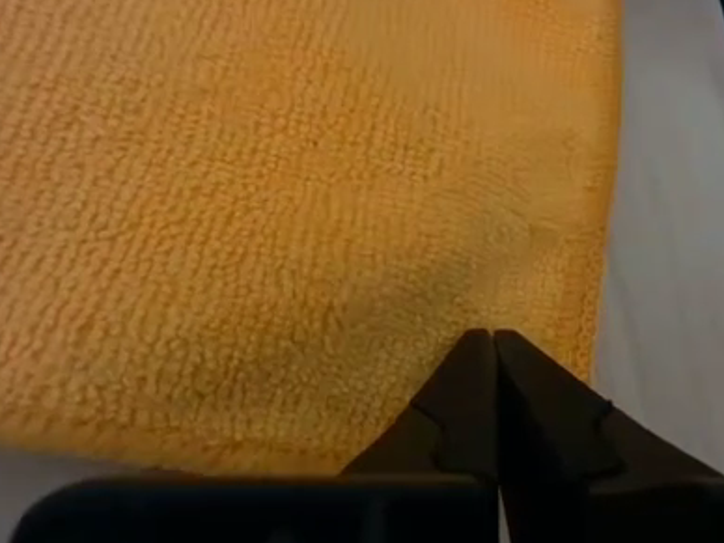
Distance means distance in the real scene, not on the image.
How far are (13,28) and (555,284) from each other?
100 millimetres

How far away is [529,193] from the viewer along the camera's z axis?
4.61 inches

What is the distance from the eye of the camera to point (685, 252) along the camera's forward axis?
0.126 metres

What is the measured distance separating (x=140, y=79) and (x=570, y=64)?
8.6 centimetres

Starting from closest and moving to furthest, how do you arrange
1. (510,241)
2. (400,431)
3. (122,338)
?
(400,431), (122,338), (510,241)

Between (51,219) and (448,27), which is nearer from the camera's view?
(51,219)

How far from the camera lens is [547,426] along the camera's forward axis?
6.8 centimetres

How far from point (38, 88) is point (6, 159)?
0.041ft

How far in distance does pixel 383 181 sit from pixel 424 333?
0.092ft

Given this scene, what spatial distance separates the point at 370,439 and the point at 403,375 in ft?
0.039

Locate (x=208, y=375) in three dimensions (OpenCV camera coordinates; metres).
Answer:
(-0.023, 0.016, 0.095)

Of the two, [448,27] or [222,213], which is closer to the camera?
[222,213]

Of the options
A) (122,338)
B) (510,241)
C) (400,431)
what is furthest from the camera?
(510,241)

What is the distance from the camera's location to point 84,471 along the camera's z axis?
9.2cm

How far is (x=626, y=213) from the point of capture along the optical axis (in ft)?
0.407

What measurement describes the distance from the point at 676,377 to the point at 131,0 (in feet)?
0.408

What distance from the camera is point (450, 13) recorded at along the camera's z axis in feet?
0.404

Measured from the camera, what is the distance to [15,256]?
0.304 feet

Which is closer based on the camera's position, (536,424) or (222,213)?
(536,424)

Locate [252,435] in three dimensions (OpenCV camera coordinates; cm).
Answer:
(-1.6, 2.5, 9.5)

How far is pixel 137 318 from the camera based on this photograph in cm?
9.4

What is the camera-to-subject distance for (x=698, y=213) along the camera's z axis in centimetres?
13.0

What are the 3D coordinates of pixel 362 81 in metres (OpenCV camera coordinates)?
(0.000, -0.036, 0.114)
